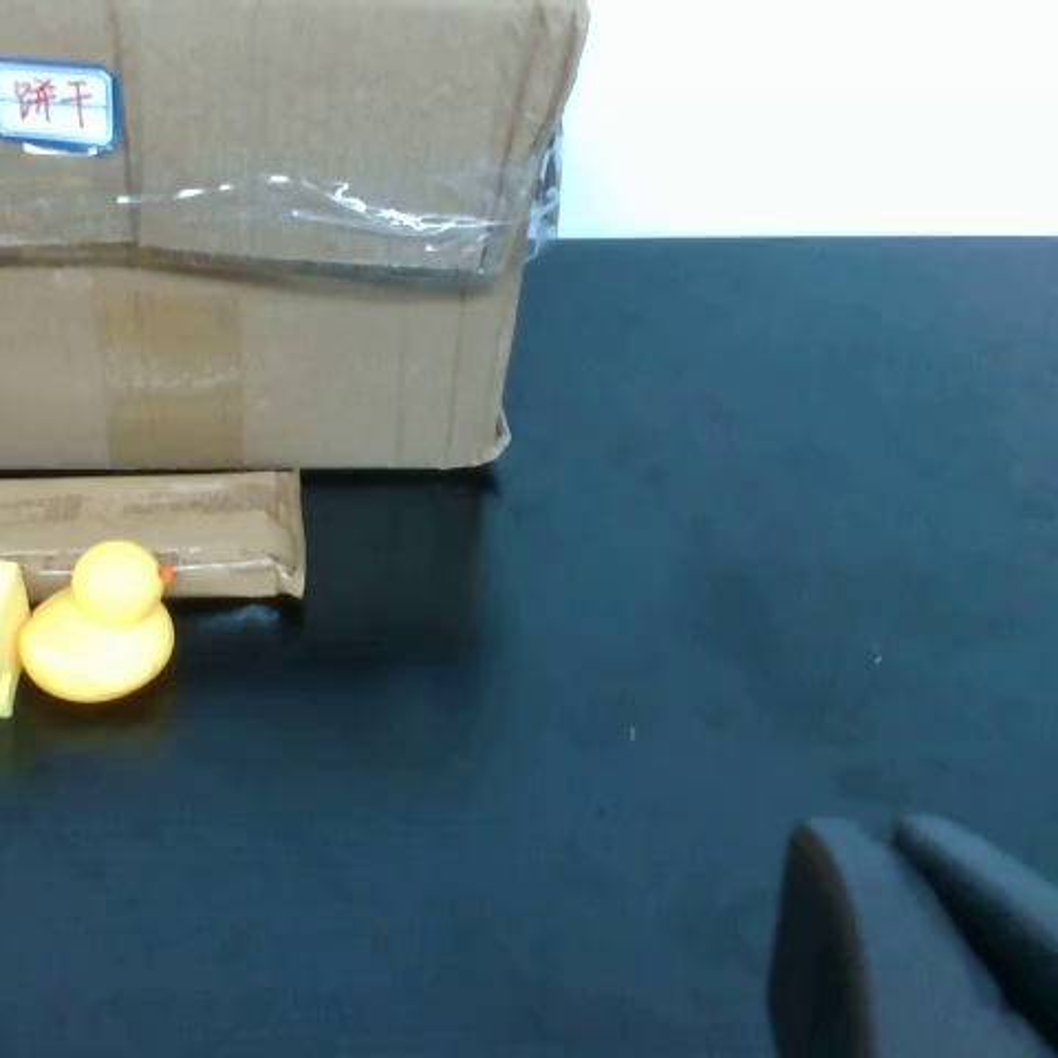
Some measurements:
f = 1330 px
**Which way does the duck need to move, left or right, to be horizontally centred in the photo?**
Right

**Quick check: is the duck less than 3 inches wide? Return a boolean.**
True

**Express, in the camera's frame, the shift needed to bring the brown snack packet at (228, 530) to the location of the duck at (100, 640): left/right, up/down, forward/back. Answer in inches.**
Left 1.5 inches; down 1.4 inches; back 1.4 inches

